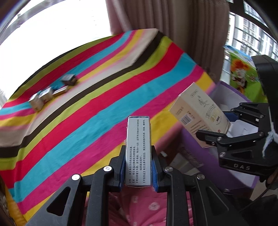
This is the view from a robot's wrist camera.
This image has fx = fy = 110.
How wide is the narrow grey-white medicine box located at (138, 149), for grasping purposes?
2.4cm

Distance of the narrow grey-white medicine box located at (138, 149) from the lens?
9.7cm

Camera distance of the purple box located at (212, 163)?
15.8cm

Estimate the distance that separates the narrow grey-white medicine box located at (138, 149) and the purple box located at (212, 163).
16.9cm

